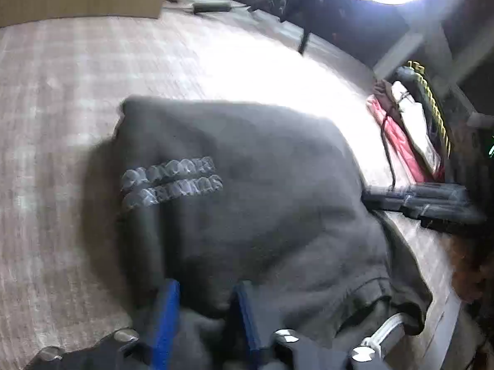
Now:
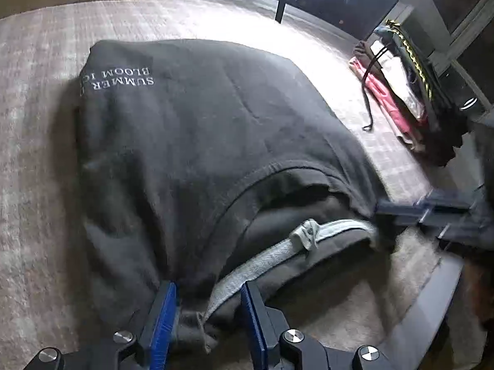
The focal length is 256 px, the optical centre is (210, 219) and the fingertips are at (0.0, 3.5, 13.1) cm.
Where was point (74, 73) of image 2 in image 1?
[96, 135]
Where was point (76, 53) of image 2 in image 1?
[95, 99]
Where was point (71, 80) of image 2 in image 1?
[93, 148]
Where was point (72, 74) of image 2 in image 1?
[94, 137]
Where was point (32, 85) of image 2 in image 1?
[41, 151]
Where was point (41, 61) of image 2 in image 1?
[49, 107]
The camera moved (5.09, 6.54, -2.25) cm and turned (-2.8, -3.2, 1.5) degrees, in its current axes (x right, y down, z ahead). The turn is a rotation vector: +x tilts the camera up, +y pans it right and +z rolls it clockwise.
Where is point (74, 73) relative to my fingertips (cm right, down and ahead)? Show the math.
In image 1: (96, 135)
Lens distortion: too large to triangulate
Estimated depth ~ 18.4 cm
Right of the camera ~ -12.7 cm
Down from the camera ~ -13.6 cm
From the fingertips = (right, down, depth) - fingertips = (-12.7, -13.6, 18.4) - (0.0, 3.5, 13.1) = (-12.7, -17.1, 5.3) cm
Is that point where the fingertips would close? no
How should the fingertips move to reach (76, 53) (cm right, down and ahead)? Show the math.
In image 1: (95, 99)
Lens distortion: too large to triangulate
Estimated depth ~ 19.6 cm
Right of the camera ~ -13.9 cm
Down from the camera ~ -17.3 cm
From the fingertips = (right, down, depth) - fingertips = (-13.9, -17.3, 19.6) - (0.0, 3.5, 13.1) = (-13.9, -20.8, 6.5) cm
Is that point where the fingertips would close? no
